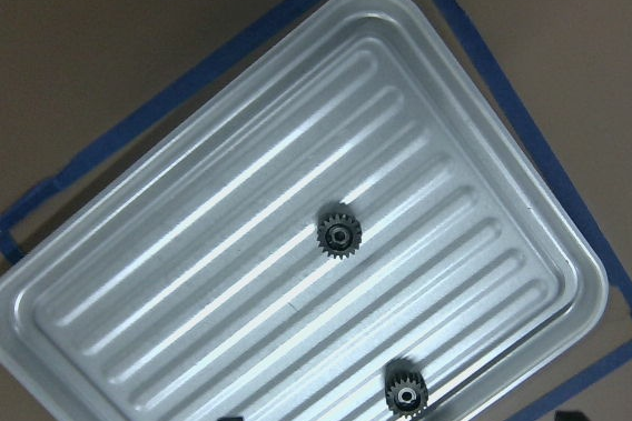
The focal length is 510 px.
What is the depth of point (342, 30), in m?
0.231
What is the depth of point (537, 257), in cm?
25.6
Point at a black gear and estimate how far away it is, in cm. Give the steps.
Pixel: (339, 230)
Opposite edges: (317, 236), (361, 236)
Size in the image = 361 - 317 = 44 px
Physical size ≈ 2.0 cm
Distance from the camera = focal length × physical size / size in the image = 510 × 2.0 / 44 = 23.2 cm
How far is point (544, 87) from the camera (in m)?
0.242
